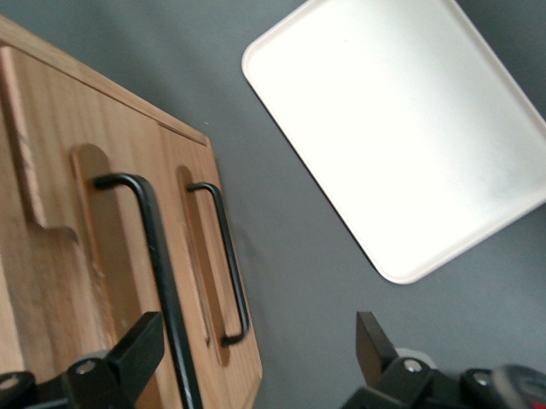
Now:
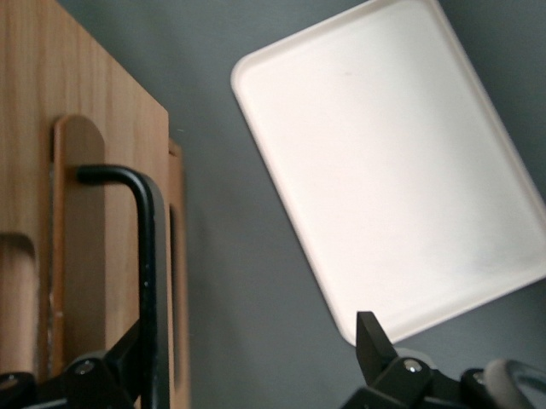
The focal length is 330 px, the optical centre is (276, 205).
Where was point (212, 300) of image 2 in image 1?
[263, 264]
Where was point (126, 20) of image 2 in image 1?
[139, 33]
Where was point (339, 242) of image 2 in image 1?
[364, 195]
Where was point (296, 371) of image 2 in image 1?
[346, 311]
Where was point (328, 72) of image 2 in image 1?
[328, 43]
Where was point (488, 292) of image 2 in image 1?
[507, 215]
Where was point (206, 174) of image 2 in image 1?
[236, 157]
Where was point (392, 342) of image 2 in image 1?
[426, 273]
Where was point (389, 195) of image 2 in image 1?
[403, 145]
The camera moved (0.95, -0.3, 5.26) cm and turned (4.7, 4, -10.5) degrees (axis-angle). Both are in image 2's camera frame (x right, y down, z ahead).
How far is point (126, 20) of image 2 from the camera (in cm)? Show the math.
Same point in image 1: (139, 33)
Lens distortion: small
Corrected for the turn = (139, 33) rotated by (-4.7, -4, 10.5) degrees = (149, 38)
Disparity in x = 149 - 126 = 23 px
Pixels from centre = 149 - 276 = -127 px
Depth = (focal length * move right - pixels from centre * move ahead) / disparity = (330 * 0.95 - (-127) * 5.26) / 23 = (313.5 - (-668.02)) / 23 = 981.52 / 23 = 42.7 cm
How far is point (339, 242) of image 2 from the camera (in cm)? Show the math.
Same point in image 1: (364, 195)
Lens distortion: small
Corrected for the turn = (364, 195) rotated by (-4.7, -4, 10.5) degrees = (338, 236)
Disparity in y = 236 - 242 = -6 px, too small to triangulate
Depth ≈ 38.8 cm
